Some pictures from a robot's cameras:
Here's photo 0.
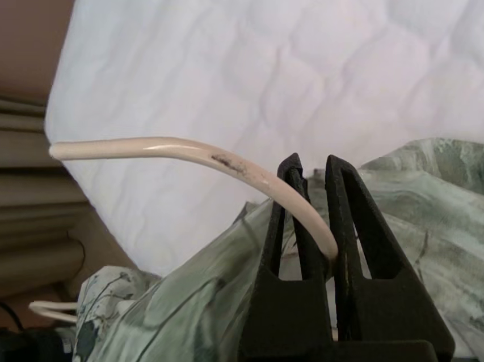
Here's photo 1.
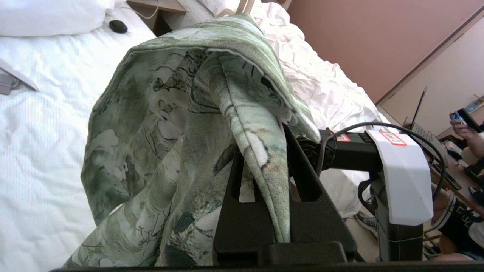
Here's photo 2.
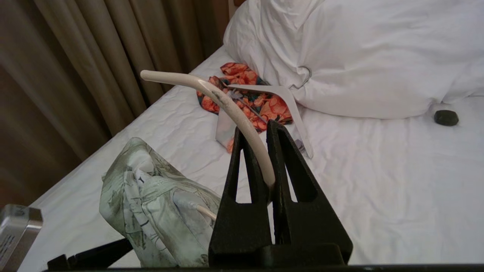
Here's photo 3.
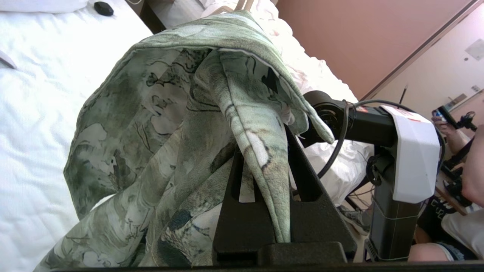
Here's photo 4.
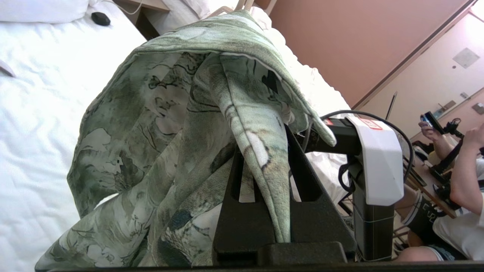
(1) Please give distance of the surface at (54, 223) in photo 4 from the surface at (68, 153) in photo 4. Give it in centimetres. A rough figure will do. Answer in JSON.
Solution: {"result_cm": 16}
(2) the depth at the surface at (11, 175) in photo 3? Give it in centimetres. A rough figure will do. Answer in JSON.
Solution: {"result_cm": 45}
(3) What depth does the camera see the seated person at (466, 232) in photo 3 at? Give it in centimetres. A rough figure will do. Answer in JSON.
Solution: {"result_cm": 124}
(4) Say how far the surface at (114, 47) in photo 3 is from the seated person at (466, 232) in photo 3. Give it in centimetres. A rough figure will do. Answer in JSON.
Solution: {"result_cm": 182}
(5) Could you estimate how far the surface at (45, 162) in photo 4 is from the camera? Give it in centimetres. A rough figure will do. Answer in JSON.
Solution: {"result_cm": 50}
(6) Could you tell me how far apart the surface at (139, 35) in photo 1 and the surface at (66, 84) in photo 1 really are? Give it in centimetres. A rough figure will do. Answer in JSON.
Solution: {"result_cm": 44}
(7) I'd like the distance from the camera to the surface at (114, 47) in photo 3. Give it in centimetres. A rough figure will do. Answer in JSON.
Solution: {"result_cm": 83}
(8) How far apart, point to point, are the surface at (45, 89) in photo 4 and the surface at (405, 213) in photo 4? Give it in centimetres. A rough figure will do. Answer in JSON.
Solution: {"result_cm": 191}
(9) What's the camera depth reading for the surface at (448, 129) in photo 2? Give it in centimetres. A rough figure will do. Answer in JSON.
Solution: {"result_cm": 74}
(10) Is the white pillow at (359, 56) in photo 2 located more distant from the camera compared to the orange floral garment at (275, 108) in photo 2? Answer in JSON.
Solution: {"result": false}
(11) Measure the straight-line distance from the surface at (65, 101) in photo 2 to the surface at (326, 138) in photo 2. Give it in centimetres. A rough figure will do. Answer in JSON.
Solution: {"result_cm": 131}
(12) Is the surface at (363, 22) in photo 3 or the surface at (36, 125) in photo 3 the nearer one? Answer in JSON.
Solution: {"result": "surface at (36, 125) in photo 3"}
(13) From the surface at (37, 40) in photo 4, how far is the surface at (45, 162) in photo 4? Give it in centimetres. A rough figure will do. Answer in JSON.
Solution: {"result_cm": 44}
